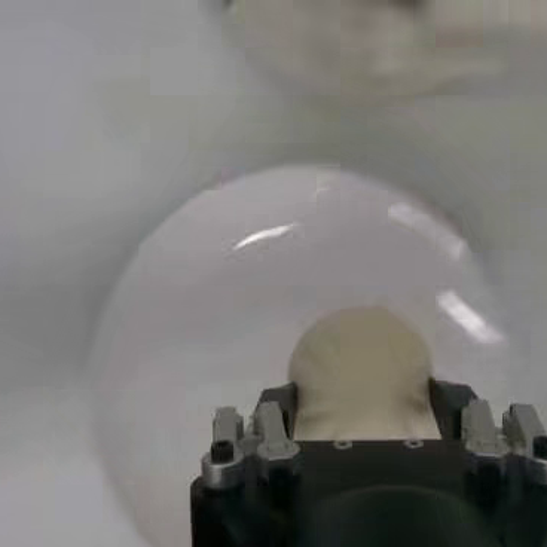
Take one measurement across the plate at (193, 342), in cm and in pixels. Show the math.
Physical size ≈ 29.8 cm
Edges: (96, 412), (467, 249)
Apparent size = √((467 − 96)² + (412 − 249)²) = 405 px
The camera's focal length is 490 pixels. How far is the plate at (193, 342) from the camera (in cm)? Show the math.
Distance = focal length × physical size / apparent size = 490 × 29.8 / 405 = 36.1 cm
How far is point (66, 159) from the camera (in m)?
0.351
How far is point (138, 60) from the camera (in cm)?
36.8
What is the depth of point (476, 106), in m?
0.436
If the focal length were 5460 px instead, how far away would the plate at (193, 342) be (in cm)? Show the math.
Distance = focal length × physical size / apparent size = 5460 × 29.8 / 405 = 401.7 cm
